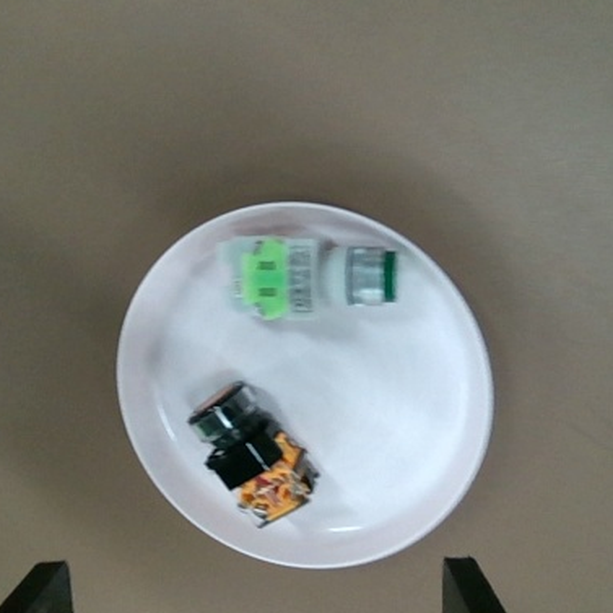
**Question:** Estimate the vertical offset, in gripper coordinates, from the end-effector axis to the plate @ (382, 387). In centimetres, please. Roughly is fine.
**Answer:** 2 centimetres up.

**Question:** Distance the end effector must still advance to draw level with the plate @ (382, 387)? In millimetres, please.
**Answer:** 146 millimetres.

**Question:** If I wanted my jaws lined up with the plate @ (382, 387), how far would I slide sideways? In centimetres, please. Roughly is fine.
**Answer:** 5 centimetres right.

